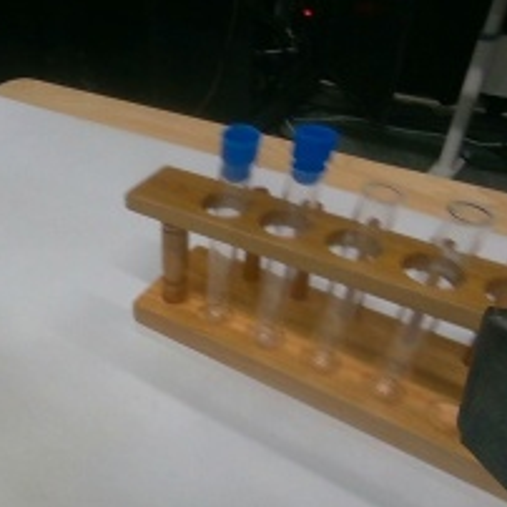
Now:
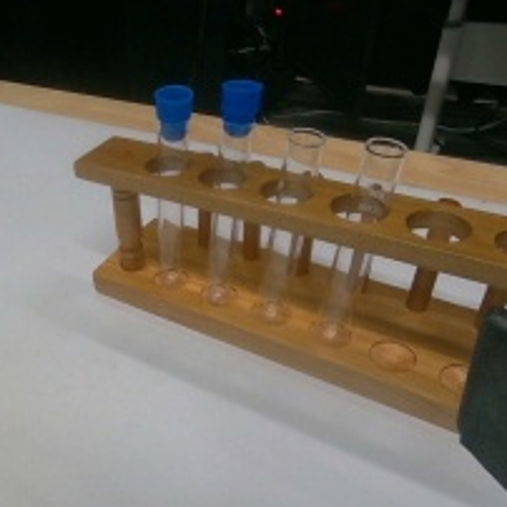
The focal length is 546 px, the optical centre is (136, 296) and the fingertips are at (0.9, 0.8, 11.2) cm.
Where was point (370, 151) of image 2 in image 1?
[453, 213]
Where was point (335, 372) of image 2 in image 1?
[389, 432]
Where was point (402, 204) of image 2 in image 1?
[480, 269]
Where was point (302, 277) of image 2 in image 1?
[356, 323]
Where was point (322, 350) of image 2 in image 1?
[375, 406]
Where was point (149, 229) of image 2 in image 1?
[193, 257]
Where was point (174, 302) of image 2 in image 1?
[218, 340]
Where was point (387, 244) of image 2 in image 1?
[464, 313]
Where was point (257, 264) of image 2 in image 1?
[306, 305]
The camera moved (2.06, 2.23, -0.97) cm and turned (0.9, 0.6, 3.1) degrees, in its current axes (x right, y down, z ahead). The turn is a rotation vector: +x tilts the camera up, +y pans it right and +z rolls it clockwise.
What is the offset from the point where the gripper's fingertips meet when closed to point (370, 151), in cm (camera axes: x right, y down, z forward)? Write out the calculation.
Same point in image 1: (453, 213)
Lens distortion: small
Corrected for the turn = (453, 213) rotated by (-0.9, -0.6, -3.1) degrees = (440, 206)
Disparity in x = 440 − 370 = 70 px
Pixels from centre = 440 − 136 = 304 px
Depth = (focal length × move right − pixels from centre × move ahead) / disparity = (546 × 2.06 − 304 × (-0.97)) / 70 = (1124.76 − (-294.88)) / 70 = 1419.64 / 70 = 20.3 cm
Right of the camera = (x − centre x) × depth / focal length = (370 − 136) × 20.3 / 546 = 8.7 cm
Down from the camera = (y − centre y) × depth / focal length = (151 − 296) × 20.3 / 546 = -5.4 cm
Offset = (right, down, depth) − fingertips = (8.7, -5.4, 20.3) − (0.9, 0.8, 11.2) = (7.8, -6.2, 9.1) cm
If I closed now, would that point be between the fingertips? no
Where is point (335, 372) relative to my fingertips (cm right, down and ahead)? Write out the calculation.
Same point in image 1: (389, 432)
Lens distortion: small
Corrected for the turn = (389, 432) rotated by (-0.9, -0.6, -3.1) degrees = (390, 427)
Disparity in x = 390 − 335 = 55 px
Pixels from centre = 390 − 136 = 254 px
Depth = (focal length × move right − pixels from centre × move ahead) / disparity = (546 × 2.06 − 254 × (-0.97)) / 55 = (1124.76 − (-246.38)) / 55 = 1371.14 / 55 = 24.9 cm
Right of the camera = (x − centre x) × depth / focal length = (335 − 136) × 24.9 / 546 = 9.1 cm
Down from the camera = (y − centre y) × depth / focal length = (372 − 296) × 24.9 / 546 = 3.5 cm
Offset = (right, down, depth) − fingertips = (9.1, 3.5, 24.9) − (0.9, 0.8, 11.2) = (8.2, 2.7, 13.7) cm
If I closed now, would that point be between the fingertips? no
